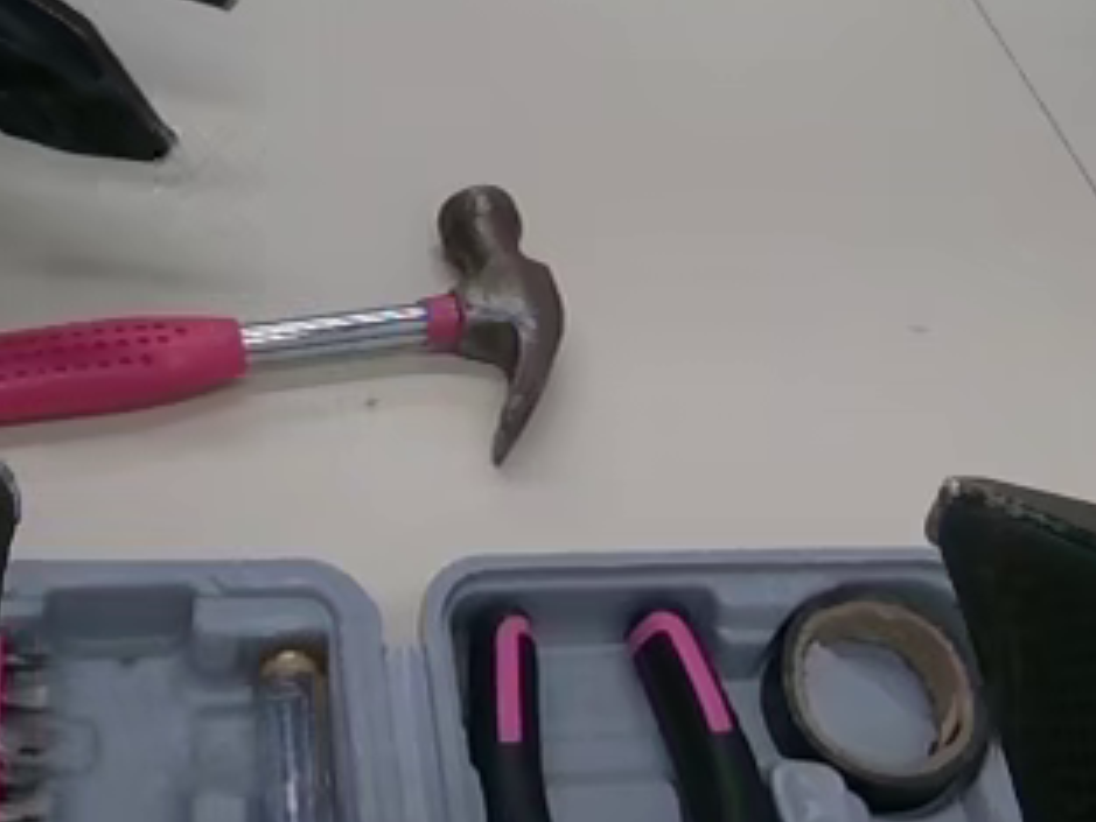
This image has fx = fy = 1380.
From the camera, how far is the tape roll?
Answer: 0.272 m
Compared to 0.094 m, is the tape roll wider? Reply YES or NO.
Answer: NO
